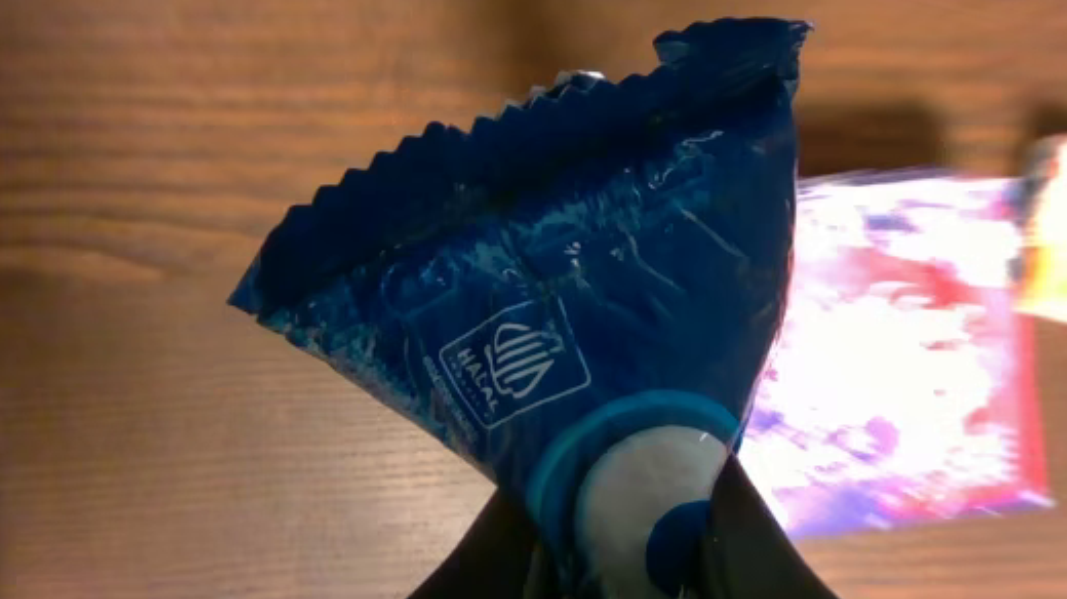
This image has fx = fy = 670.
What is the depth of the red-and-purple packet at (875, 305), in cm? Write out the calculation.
Actual size ~ 12.0 cm
Edge pixels: (860, 176), (901, 524)
Size in the image = sqrt((901 - 860)**2 + (524 - 176)**2) = 350 px
Depth = focal length * actual size / size in the image = 670 * 12.0 / 350 = 23.0 cm
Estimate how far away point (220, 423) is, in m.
0.255
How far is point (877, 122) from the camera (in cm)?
27.6
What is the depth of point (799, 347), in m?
0.214
